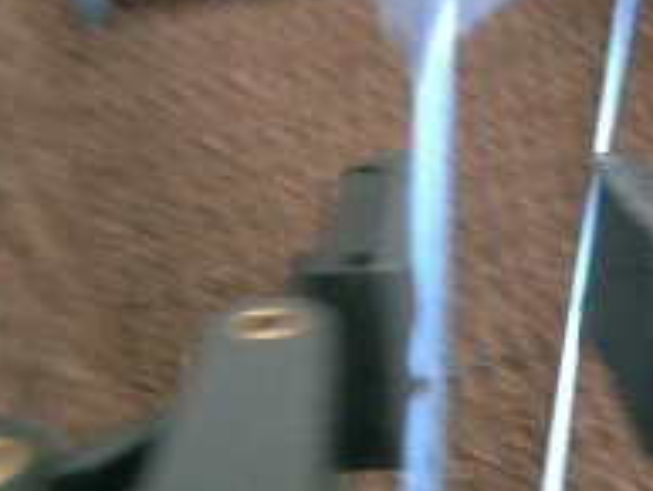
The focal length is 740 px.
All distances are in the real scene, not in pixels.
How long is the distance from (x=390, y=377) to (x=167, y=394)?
148 mm

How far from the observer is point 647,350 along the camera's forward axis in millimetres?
79

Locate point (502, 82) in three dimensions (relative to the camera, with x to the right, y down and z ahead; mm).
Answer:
(68, -62, 278)

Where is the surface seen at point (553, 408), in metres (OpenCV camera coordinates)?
(0.067, 0.048, 0.209)

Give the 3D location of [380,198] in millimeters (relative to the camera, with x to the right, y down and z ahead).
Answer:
(7, -6, 95)

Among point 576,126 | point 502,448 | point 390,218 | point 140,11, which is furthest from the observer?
point 140,11

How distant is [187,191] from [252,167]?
0.073 feet

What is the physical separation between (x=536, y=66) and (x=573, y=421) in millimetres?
144

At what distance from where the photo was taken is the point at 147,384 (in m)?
0.218

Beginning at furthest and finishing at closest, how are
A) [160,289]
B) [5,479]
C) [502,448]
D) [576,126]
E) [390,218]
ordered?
[576,126] > [160,289] > [502,448] > [390,218] > [5,479]

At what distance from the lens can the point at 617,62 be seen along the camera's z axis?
0.926 feet

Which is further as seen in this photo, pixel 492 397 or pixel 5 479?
pixel 492 397

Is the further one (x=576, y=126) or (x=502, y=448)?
(x=576, y=126)

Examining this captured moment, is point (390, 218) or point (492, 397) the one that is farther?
point (492, 397)

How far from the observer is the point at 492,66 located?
0.282m

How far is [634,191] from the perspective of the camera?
0.301ft

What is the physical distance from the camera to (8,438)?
0.221ft

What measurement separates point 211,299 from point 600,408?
0.122 m

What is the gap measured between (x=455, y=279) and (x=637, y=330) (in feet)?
0.495

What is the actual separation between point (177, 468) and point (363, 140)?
8.44 inches

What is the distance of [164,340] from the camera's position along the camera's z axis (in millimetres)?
226

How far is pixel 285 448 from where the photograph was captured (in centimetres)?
5.9

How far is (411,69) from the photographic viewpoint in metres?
0.282
